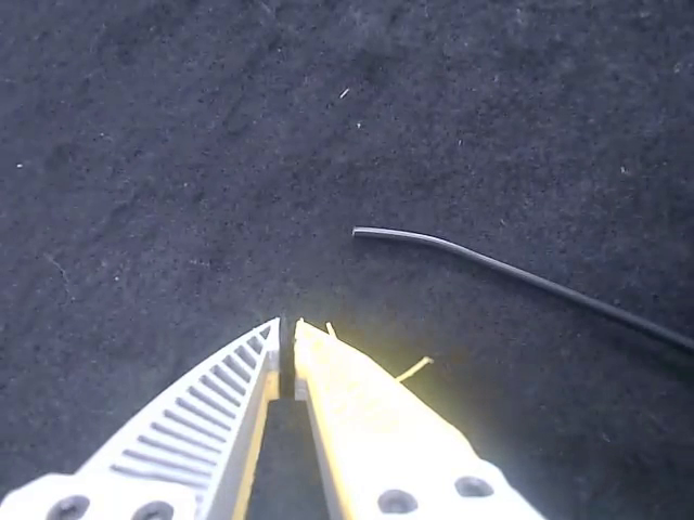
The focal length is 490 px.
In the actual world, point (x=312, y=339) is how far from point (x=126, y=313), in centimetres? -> about 5.7 cm
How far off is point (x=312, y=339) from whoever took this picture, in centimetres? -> about 11.3 cm
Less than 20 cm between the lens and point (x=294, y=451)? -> yes
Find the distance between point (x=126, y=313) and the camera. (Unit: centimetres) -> about 13.6 cm
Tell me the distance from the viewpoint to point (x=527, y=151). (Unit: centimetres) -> about 12.8 cm
